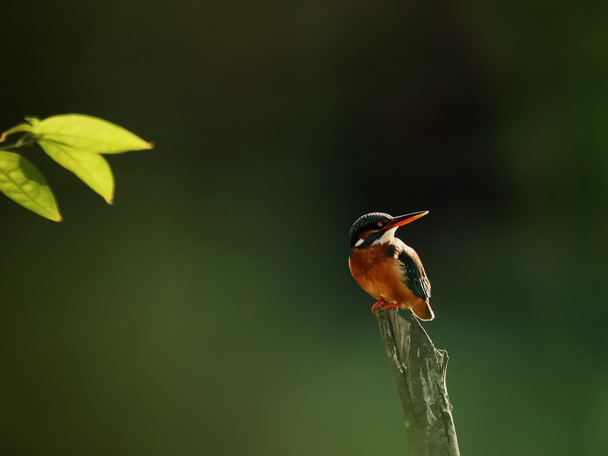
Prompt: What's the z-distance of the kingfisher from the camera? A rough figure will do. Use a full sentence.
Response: The distance between the lens and the kingfisher is 81 centimetres.

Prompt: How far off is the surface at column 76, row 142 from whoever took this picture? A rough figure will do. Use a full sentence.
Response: The depth of the surface at column 76, row 142 is 47 centimetres.

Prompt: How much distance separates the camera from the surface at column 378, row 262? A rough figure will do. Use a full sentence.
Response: The surface at column 378, row 262 lies at roughly 81 centimetres from the camera.

